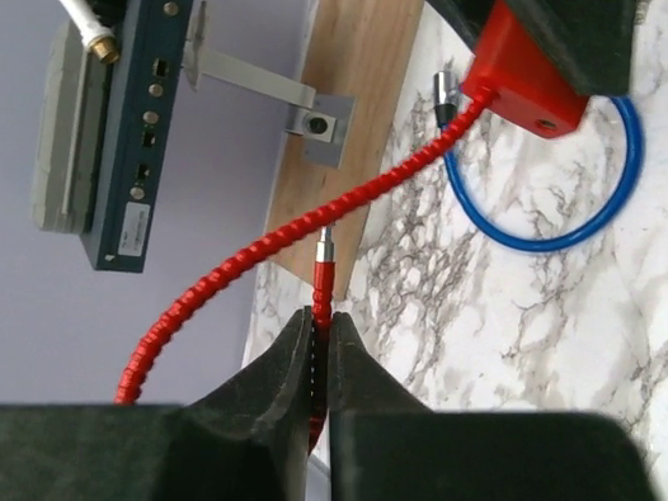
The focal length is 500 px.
Q: What distance is pixel <559, 316> from the camera at, in inches?
A: 17.7 in from the camera.
Q: farther from camera: pixel <456, 228> than pixel <638, 223>?
A: yes
Q: How far does pixel <409, 211> lie from the point of view of this shot, in inches?
A: I'd estimate 23.8 in.
Q: I want the one farther from the camera, pixel <319, 28> or pixel <239, 398>.
A: Pixel <319, 28> sits farther back.
Q: What's the range from the camera to pixel <650, 303>, in inches?
A: Estimated at 15.4 in.
Q: What distance separates pixel <559, 316> from pixel <456, 228>, in inches?
A: It's about 5.8 in.
